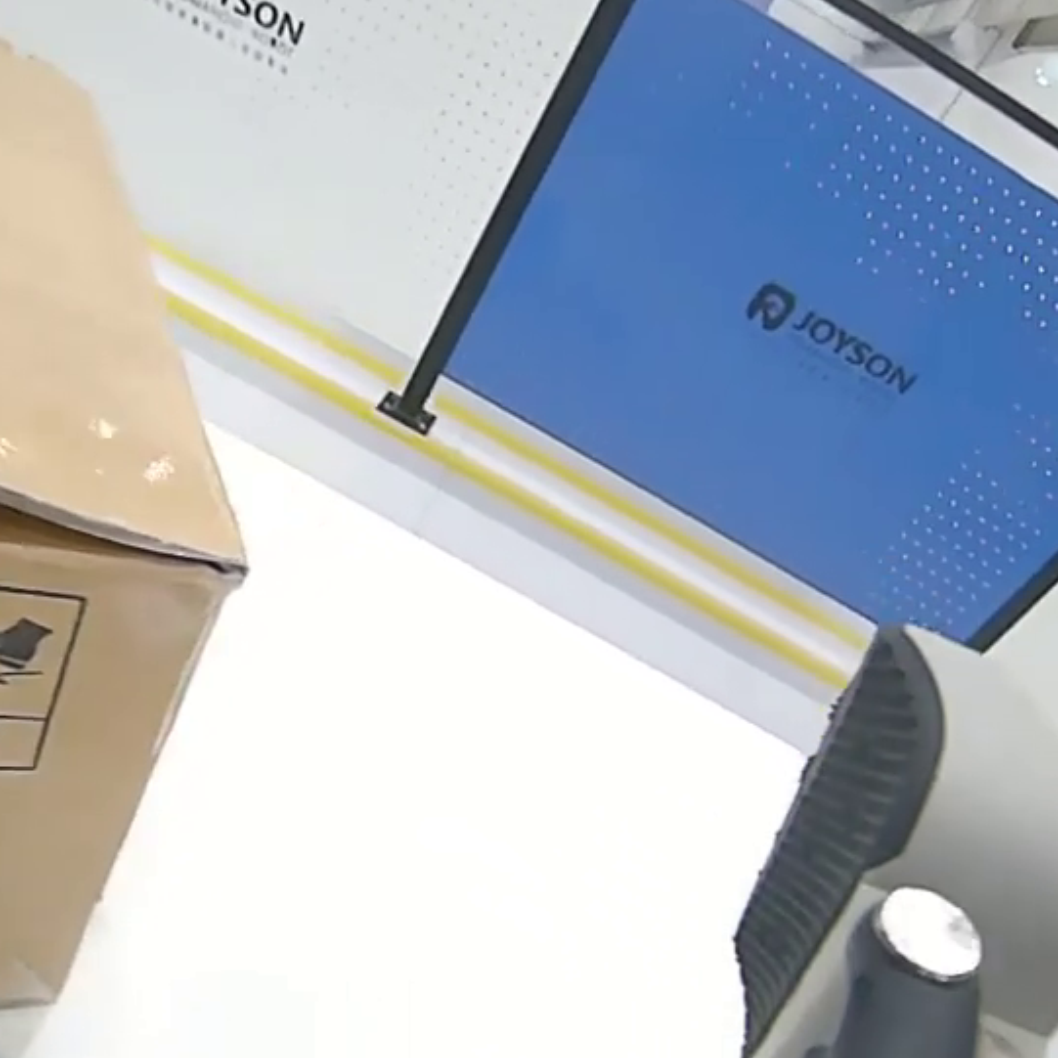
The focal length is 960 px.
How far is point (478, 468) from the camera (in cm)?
221.1
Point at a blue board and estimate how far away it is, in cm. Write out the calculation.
Position in the image: (765, 290)
Edge pixels: (727, 534), (963, 140)
Size in pixels = √((963 − 727)² + (534 − 140)²) = 459 px
Physical size ≈ 96.0 cm
Distance = focal length × physical size ÷ size in pixels = 960 × 96.0 ÷ 459 = 200.8 cm
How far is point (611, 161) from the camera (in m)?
1.975
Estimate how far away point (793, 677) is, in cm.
208.9
